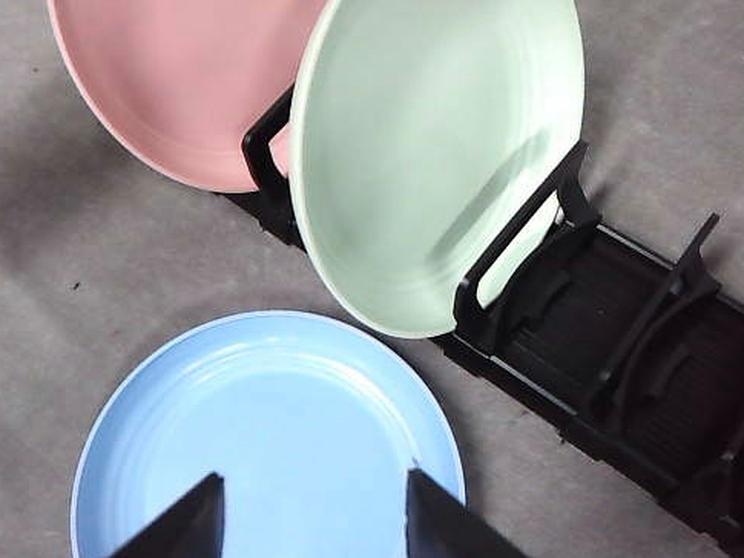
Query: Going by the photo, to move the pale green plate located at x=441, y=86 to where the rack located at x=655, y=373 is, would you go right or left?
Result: Right
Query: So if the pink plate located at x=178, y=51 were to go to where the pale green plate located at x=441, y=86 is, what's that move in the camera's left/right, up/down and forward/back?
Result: 13.9cm right, then 3.4cm down, then 4.2cm back
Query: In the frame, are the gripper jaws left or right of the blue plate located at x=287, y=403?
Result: Right
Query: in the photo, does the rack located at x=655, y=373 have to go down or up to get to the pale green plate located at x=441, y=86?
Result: Up
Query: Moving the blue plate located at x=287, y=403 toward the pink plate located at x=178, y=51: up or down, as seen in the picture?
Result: Up
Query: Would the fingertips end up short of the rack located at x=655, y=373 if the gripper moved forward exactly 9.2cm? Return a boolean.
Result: True
